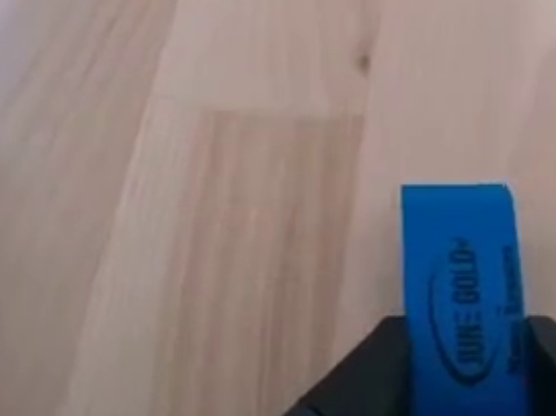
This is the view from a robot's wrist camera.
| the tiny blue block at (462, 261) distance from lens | 4.0 inches |
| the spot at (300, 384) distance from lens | 4.5 inches |
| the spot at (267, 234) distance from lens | 5.0 inches |
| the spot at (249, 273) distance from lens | 4.9 inches |
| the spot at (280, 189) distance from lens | 5.2 inches |
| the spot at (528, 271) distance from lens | 4.6 inches |
